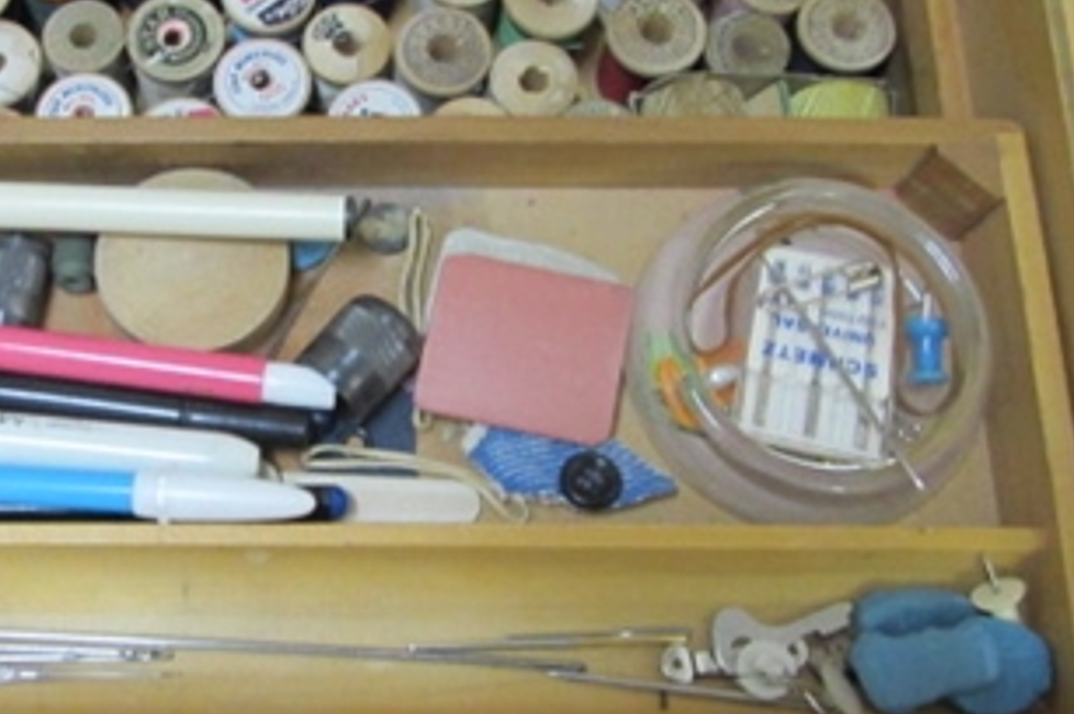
<question>Checking: how far is the pink sandpaper square from my camera right now?
(1) 37 cm
(2) 9 cm
(3) 4 cm
(4) 18 cm</question>
<answer>1</answer>
<question>In the actual world, the spot at <337, 260> is how far from the pink sandpaper square @ <526, 348>?
(1) 37 cm
(2) 4 cm
(3) 9 cm
(4) 18 cm</question>
<answer>2</answer>
<question>Is the round plastic container less than 20 cm away from where the picture was taken?
(1) Yes
(2) No</question>
<answer>2</answer>
<question>I need the actual distance from the round plastic container @ <722, 316> to the spot at <984, 663>, not the on-screen one.
(1) 12 cm
(2) 8 cm</question>
<answer>2</answer>
<question>How far away from the viewer does the spot at <655, 673> sit?
(1) 19 cm
(2) 66 cm
(3) 36 cm</question>
<answer>3</answer>
<question>Report the depth value at the spot at <984, 663>.
(1) 3 cm
(2) 7 cm
(3) 34 cm
(4) 16 cm</question>
<answer>3</answer>
<question>What's the distance from my viewpoint to the spot at <1033, 201>?
(1) 18 cm
(2) 137 cm
(3) 36 cm
(4) 70 cm</question>
<answer>3</answer>
